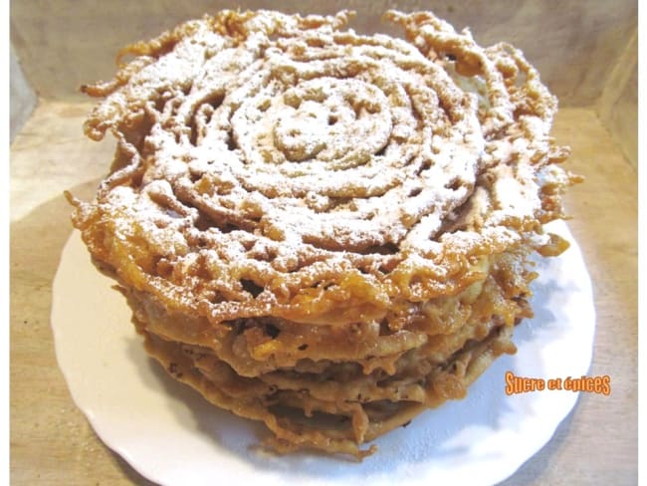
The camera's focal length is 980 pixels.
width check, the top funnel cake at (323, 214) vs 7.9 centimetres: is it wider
yes
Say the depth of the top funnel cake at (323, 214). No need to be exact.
37 centimetres
